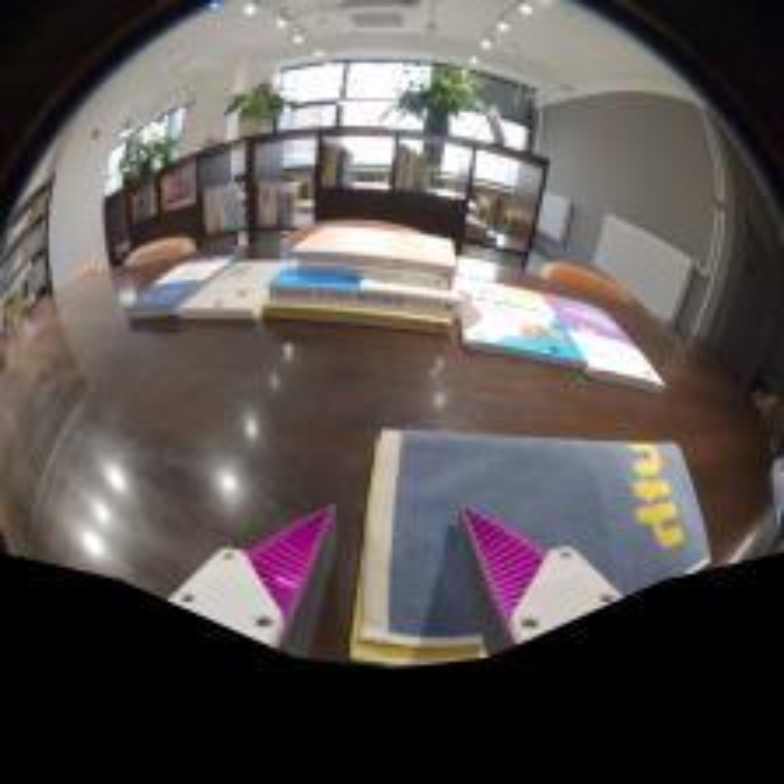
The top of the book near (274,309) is 16 millimeters above the table.
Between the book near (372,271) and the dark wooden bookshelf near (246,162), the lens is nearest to the book.
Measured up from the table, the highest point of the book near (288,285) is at 49 millimeters.
